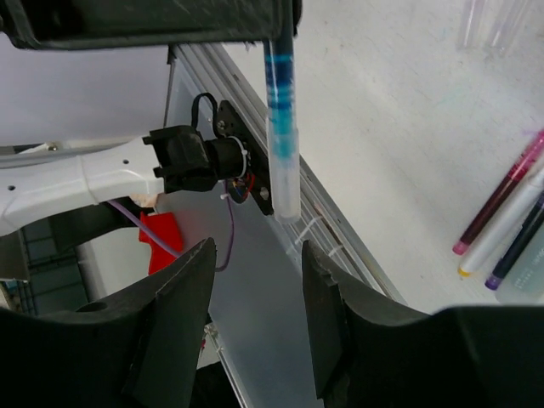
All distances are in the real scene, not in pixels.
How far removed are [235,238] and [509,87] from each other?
48.4 centimetres

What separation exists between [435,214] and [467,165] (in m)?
0.05

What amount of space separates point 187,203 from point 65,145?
28.7 centimetres

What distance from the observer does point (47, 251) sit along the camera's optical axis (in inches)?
86.22

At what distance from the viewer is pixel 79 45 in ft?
0.35

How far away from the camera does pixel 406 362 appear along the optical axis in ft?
0.14

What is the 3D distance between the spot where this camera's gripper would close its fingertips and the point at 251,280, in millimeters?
482

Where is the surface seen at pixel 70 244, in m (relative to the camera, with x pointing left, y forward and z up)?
(1.021, 1.668, -0.179)

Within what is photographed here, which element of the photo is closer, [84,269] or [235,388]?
[235,388]

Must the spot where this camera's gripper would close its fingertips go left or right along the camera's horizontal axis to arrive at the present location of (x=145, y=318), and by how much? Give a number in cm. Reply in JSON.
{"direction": "left", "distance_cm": 2.0}

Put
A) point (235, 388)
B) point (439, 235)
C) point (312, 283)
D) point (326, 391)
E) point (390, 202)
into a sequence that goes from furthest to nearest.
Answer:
1. point (235, 388)
2. point (390, 202)
3. point (439, 235)
4. point (312, 283)
5. point (326, 391)

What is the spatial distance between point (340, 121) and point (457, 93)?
12.5cm

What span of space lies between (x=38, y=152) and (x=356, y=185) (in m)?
0.67

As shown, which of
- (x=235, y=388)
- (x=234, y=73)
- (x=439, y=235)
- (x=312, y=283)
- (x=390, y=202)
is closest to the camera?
(x=312, y=283)

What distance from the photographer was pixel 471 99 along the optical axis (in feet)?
0.82

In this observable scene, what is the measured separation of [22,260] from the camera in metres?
0.87

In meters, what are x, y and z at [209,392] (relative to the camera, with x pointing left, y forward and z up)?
(0.222, 1.172, -0.650)

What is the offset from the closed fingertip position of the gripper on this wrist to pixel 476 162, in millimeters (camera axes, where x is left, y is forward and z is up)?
(-166, 108, 53)

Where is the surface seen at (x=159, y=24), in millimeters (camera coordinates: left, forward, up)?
(35, 103, 58)

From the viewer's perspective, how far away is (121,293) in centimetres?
8.6

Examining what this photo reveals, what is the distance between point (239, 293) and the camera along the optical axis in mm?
672

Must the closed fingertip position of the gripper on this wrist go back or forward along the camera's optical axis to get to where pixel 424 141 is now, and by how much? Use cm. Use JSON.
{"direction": "forward", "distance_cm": 13.9}

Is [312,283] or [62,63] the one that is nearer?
[312,283]

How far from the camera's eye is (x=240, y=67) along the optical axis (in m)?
0.49

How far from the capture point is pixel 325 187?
40.3cm

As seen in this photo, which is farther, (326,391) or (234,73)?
(234,73)

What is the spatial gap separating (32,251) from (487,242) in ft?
8.49
